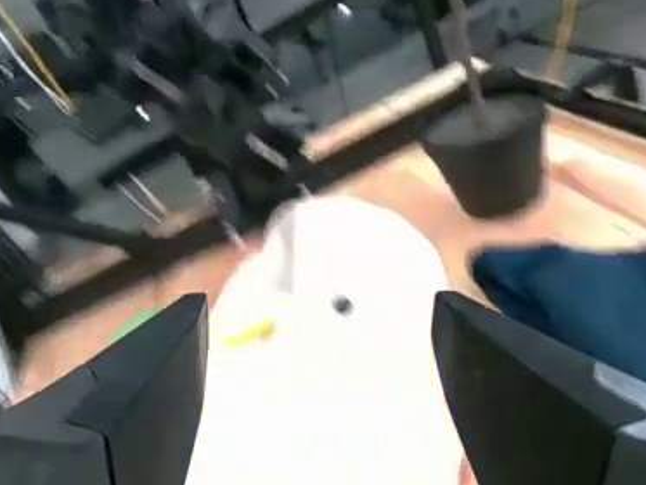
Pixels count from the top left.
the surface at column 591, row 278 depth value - 417 millimeters
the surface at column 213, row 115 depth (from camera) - 504 millimeters
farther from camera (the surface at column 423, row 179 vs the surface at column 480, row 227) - the surface at column 423, row 179
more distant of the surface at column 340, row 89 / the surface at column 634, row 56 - the surface at column 340, row 89
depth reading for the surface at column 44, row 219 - 654 millimeters
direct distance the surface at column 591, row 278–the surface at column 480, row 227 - 152 millimeters
